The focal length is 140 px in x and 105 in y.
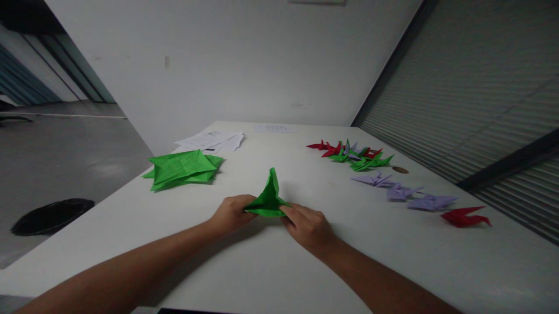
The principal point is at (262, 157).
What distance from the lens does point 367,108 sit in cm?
102.8

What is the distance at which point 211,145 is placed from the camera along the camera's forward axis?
71.9 centimetres

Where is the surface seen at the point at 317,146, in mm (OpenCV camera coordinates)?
(279, -74, 707)

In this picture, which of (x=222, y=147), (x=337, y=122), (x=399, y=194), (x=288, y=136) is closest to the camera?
(x=399, y=194)

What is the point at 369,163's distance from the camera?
555mm

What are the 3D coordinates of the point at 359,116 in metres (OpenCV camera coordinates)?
(0.746, -0.421, 1.067)

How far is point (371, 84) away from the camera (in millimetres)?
1000

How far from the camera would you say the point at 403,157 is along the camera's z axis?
0.68 metres

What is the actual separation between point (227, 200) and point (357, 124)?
1238mm

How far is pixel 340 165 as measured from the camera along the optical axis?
0.59m

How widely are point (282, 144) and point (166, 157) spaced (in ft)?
1.76

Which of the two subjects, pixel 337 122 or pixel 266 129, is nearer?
pixel 266 129

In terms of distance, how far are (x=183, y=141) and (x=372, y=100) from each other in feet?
4.29

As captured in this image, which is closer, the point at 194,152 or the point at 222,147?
the point at 194,152

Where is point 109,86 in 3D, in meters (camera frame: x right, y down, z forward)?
(-1.128, -0.687, 1.014)

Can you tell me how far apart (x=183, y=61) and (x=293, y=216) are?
1.36 m

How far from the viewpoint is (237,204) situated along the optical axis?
11.56 inches

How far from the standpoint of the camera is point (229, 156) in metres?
0.62

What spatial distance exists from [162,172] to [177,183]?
7.8 cm

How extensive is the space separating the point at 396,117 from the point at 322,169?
2.287 ft

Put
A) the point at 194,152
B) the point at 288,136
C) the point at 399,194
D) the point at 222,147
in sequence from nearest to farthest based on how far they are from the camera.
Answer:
the point at 399,194 < the point at 194,152 < the point at 222,147 < the point at 288,136

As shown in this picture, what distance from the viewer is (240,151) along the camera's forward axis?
66.5 cm

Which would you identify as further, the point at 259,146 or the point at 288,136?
the point at 288,136
